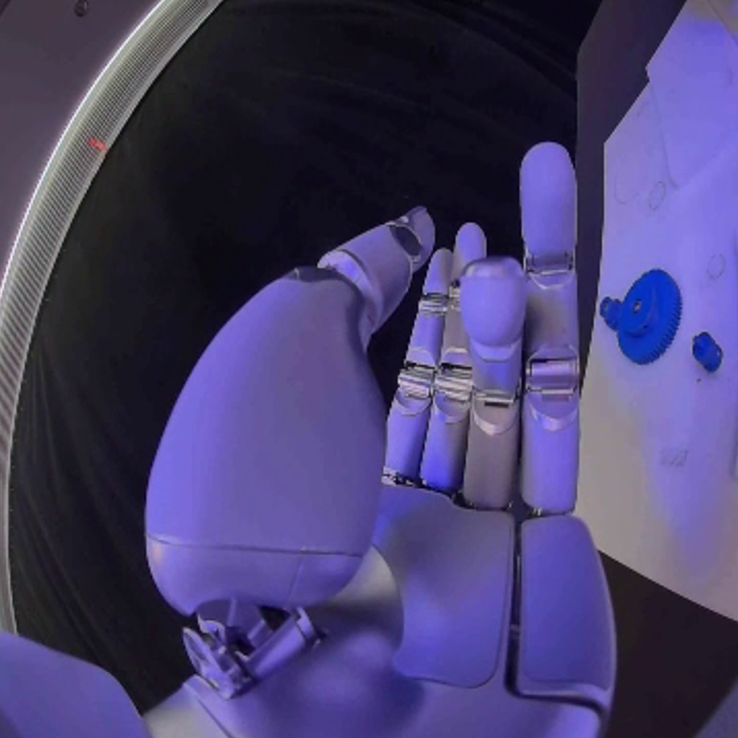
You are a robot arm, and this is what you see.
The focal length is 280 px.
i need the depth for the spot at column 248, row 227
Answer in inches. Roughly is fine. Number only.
23
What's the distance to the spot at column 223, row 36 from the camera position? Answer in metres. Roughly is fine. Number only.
0.72
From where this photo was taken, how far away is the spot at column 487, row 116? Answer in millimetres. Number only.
548
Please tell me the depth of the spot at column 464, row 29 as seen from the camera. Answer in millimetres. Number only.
579
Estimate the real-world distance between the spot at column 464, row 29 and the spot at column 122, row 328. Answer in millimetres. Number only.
1275
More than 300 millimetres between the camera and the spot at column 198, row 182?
yes
